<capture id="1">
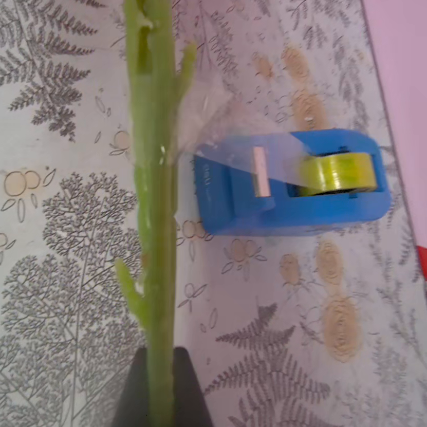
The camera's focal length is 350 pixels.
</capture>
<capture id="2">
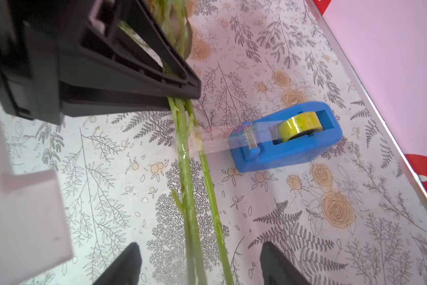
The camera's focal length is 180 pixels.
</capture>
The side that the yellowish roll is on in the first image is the right.
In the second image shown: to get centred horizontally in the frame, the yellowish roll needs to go left.
